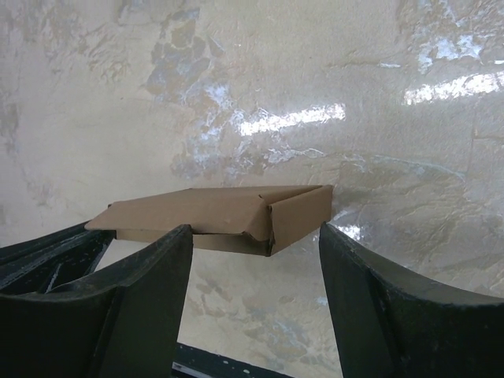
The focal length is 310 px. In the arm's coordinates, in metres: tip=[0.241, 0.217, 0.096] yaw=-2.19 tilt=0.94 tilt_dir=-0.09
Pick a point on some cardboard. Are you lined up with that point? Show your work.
Cardboard: at (260, 220)
Spot straight below the gripper: (255, 230)
Offset right in the picture ≈ 0.003 m
Offset up in the picture ≈ 0.006 m
Picture right, in the arm's axes = (cos(yaw), sin(yaw)) = (cos(-2.19), sin(-2.19)) = (-0.580, -0.814)
Picture up, in the arm's axes = (-sin(yaw), cos(yaw)) = (0.814, -0.580)
Move = offset right * picture right + offset up * picture up = 0.003 * (-0.580, -0.814) + 0.006 * (0.814, -0.580) = (0.003, -0.006) m
New position = tip + move = (0.241, 0.217) + (0.003, -0.006) = (0.244, 0.211) m
Distance to move = sqrt(0.003^2 + (-0.006)^2) = 0.007 m
Lined up (within 0.02 m)? 0.007 < 0.02, so yes
